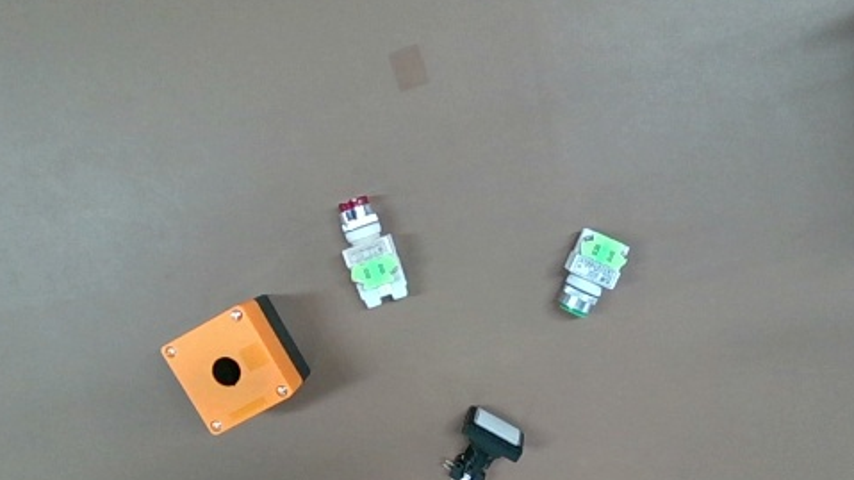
the orange box width across - 9 centimetres
measured depth of the orange box - 51 centimetres
